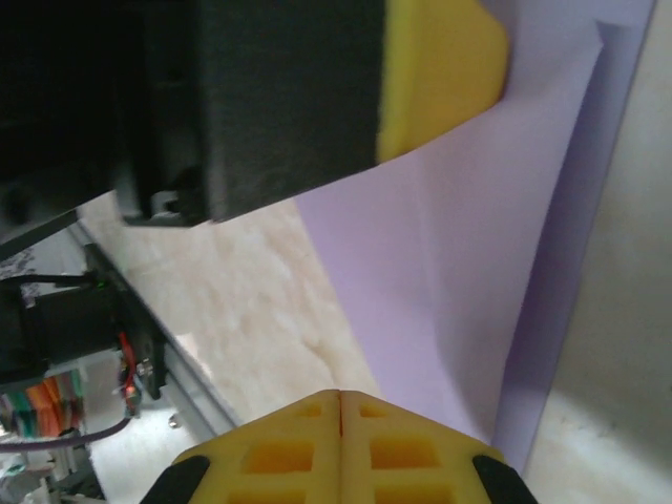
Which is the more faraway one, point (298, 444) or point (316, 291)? Point (316, 291) is deeper.
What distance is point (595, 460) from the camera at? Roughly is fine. I'd estimate 94 millimeters.
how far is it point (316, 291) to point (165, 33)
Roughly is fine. ~107 millimeters
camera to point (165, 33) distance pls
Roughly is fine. 71 millimeters or so.
